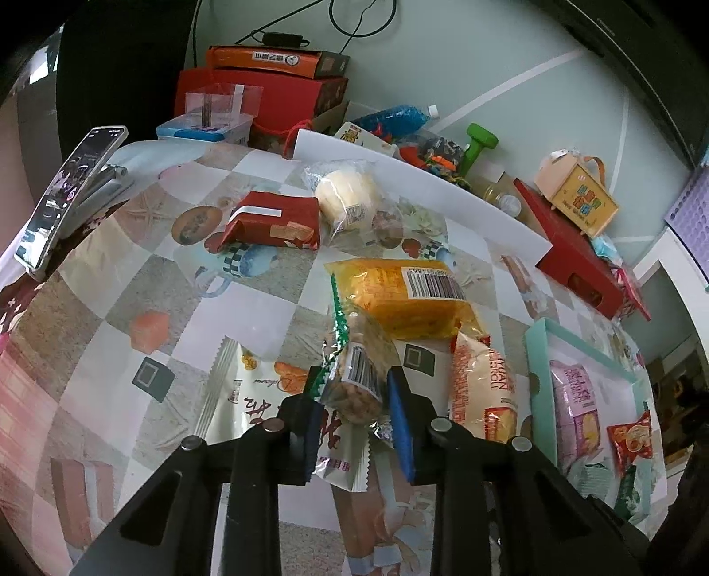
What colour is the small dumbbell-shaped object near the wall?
Green.

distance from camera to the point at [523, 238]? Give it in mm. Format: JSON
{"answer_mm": 335}

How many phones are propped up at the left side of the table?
There is one phone propped up on the left.

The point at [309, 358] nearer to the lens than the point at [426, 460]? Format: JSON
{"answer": false}

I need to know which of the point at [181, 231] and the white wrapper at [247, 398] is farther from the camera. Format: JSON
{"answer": "point at [181, 231]"}

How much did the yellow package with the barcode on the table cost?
Can't tell from the photo.

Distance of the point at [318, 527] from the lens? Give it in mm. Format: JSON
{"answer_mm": 102}

